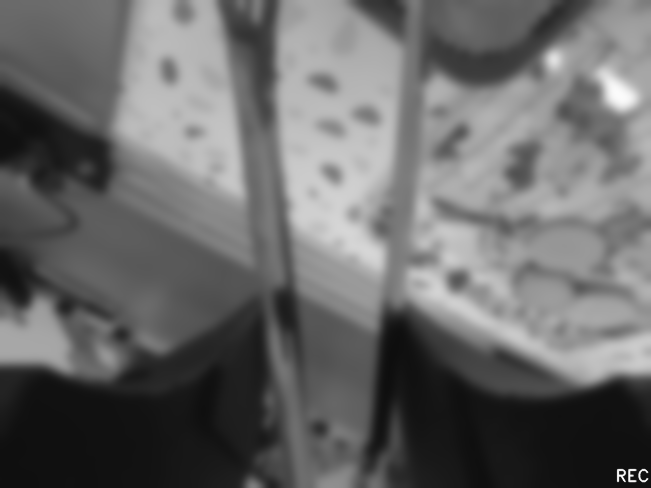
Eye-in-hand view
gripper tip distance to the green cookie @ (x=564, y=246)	18 centimetres
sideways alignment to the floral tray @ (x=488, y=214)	Right by 10 centimetres
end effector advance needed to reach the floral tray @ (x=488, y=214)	10 centimetres
